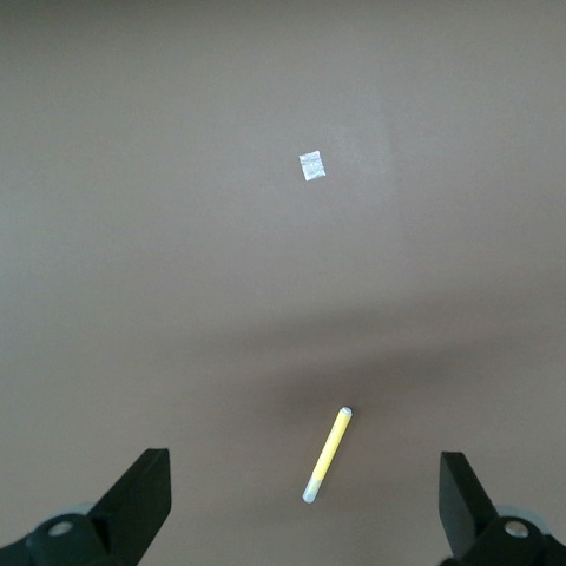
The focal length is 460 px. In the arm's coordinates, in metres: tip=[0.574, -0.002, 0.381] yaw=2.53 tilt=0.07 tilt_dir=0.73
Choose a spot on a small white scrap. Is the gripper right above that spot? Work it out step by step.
Small white scrap: at (311, 162)
Where the gripper would land: (332, 288)
Offset right in the image ≈ -0.020 m
Offset up in the image ≈ 0.147 m
Image right, in the arm's axes = (cos(yaw), sin(yaw)) = (cos(2.53), sin(2.53)) = (-0.819, 0.574)
Image up, in the arm's axes = (-sin(yaw), cos(yaw)) = (-0.574, -0.819)
Move = offset right × image right + offset up × image up = -0.020 × (-0.819, 0.574) + 0.147 × (-0.574, -0.819) = (-0.068, -0.132) m
New position = tip + move = (0.574, -0.002) + (-0.068, -0.132) = (0.506, -0.134) m
Distance to move = √((-0.068)² + (-0.132)²) = 0.148 m
Lined up (within 0.02 m)? 0.148 ≥ 0.02, so no
